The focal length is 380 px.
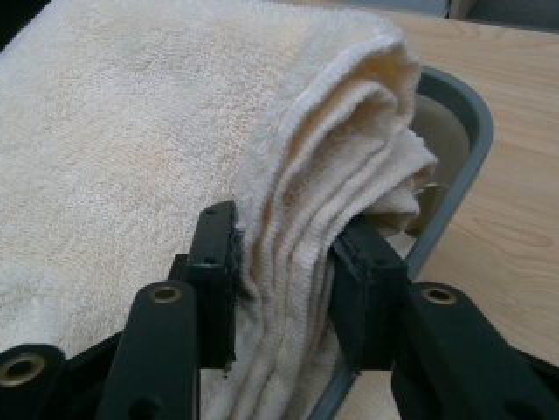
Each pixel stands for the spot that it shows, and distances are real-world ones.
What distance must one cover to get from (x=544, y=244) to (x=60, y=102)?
0.23m

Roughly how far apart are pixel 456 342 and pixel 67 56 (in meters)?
0.14

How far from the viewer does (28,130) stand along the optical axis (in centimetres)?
12.1

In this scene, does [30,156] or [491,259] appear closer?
[30,156]

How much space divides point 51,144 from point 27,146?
0.44 inches

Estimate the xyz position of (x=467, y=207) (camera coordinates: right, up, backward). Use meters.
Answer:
(0.105, 0.001, -0.224)

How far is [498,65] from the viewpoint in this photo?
11.50 inches

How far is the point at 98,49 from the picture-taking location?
0.398ft

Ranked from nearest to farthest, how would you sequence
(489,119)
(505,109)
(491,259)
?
(489,119)
(491,259)
(505,109)

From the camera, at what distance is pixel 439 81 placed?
15.7 centimetres

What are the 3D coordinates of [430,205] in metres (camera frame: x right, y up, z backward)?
(0.071, 0.002, -0.188)

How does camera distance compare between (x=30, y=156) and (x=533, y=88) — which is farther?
(x=533, y=88)

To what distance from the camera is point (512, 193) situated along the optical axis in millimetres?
226

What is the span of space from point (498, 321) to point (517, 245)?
0.04 meters

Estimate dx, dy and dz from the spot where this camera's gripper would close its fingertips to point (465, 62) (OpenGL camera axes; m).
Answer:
(0.141, 0.118, -0.187)

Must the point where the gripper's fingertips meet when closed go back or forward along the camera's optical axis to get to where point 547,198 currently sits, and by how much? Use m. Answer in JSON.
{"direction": "forward", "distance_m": 0.108}

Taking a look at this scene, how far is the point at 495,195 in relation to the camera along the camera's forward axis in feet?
0.74

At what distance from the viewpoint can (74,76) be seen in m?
0.12

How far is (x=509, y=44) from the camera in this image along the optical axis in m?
0.30

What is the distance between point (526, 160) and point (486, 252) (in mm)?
72

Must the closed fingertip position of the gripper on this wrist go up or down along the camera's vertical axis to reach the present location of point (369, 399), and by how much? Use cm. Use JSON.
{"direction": "down", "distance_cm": 7.8}

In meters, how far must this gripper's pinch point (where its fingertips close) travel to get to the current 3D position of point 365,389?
0.10

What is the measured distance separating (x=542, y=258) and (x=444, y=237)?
0.147 feet

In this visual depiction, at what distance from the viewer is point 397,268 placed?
0.07 meters

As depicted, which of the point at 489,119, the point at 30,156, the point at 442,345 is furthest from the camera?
the point at 489,119

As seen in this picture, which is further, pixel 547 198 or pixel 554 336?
pixel 547 198

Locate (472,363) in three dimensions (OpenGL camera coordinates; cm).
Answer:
(2.6, -2.0, -5.3)
